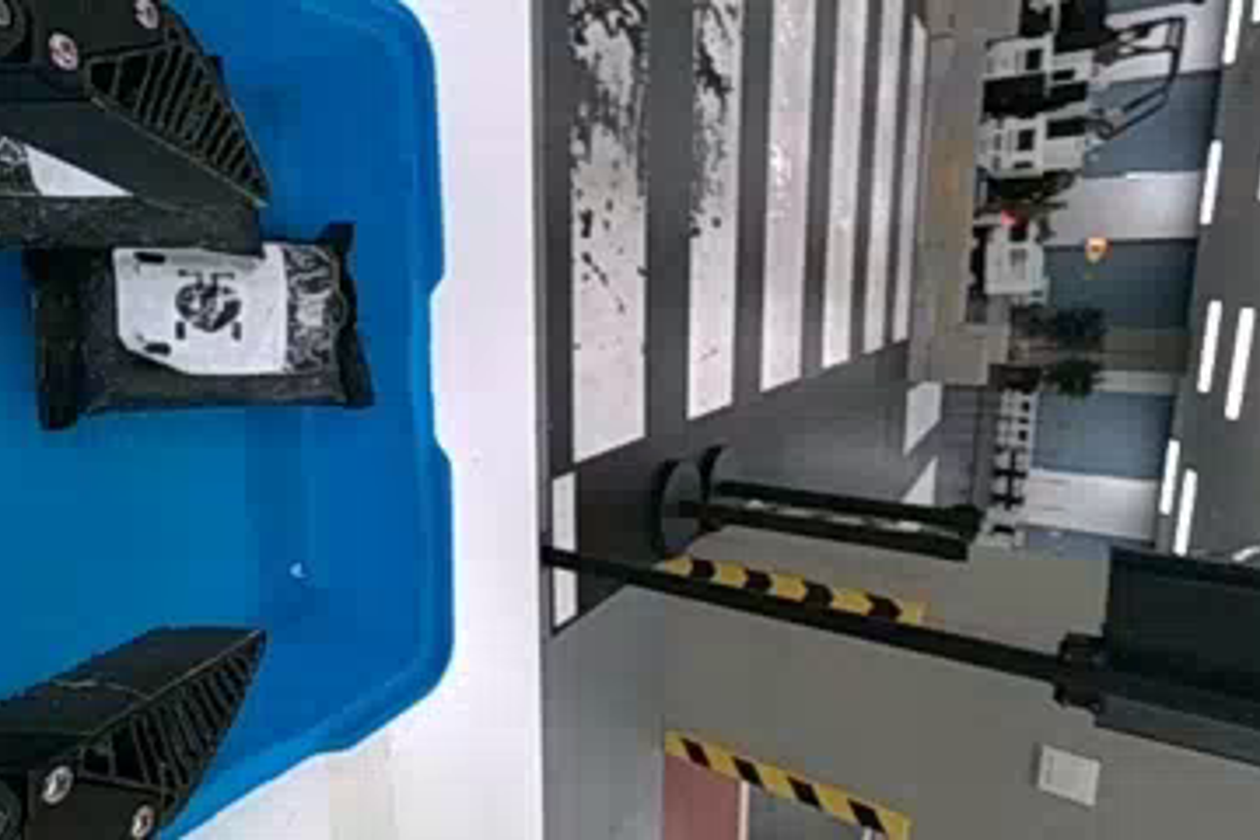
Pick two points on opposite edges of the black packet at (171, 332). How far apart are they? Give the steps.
Real span ~ 12.6 cm
Edges: (37, 344), (354, 316)
Apparent span = sqrt((354 - 37)**2 + (344 - 316)**2) = 318 px
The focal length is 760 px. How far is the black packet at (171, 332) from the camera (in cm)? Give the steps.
Depth = focal length * real span / apparent span = 760 * 12.6 / 318 = 30.1 cm
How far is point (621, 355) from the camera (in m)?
2.21
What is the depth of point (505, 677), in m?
0.55
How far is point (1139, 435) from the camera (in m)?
10.00
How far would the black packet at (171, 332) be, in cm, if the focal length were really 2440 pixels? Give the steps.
Depth = focal length * real span / apparent span = 2440 * 12.6 / 318 = 96.7 cm
